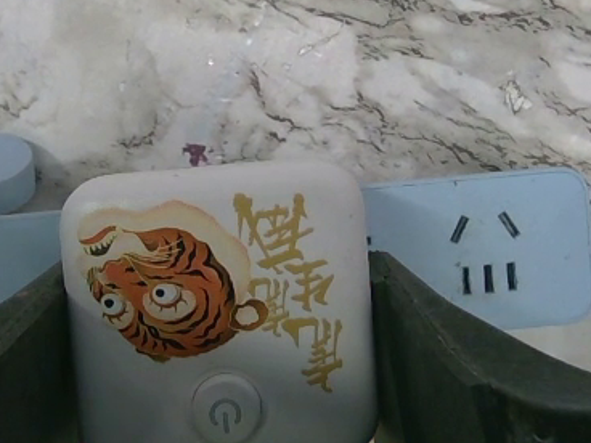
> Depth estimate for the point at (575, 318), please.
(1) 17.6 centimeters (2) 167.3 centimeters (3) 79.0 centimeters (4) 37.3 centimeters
1
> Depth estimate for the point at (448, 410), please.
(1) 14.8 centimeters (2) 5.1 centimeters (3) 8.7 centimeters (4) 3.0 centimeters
3
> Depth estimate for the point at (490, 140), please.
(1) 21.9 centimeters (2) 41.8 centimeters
1
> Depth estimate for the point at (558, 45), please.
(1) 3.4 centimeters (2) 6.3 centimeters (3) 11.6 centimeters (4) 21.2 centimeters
4
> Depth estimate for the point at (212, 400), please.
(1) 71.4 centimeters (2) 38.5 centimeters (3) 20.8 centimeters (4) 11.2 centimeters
4
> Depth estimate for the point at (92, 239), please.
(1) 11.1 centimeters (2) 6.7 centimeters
1
